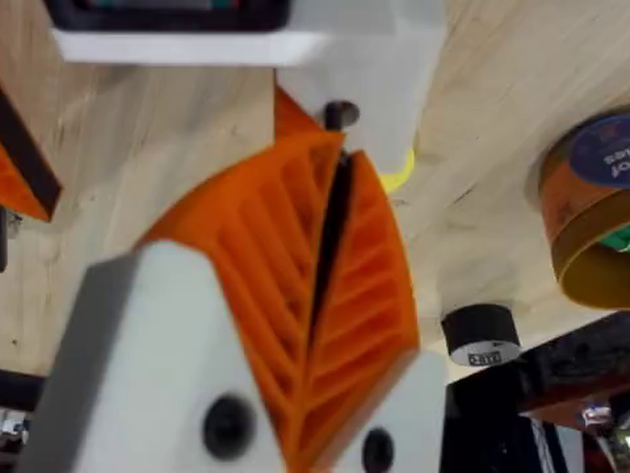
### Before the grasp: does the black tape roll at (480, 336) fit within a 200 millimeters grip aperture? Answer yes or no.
Yes.

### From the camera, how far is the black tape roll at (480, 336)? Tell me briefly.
571 millimeters, roughly.

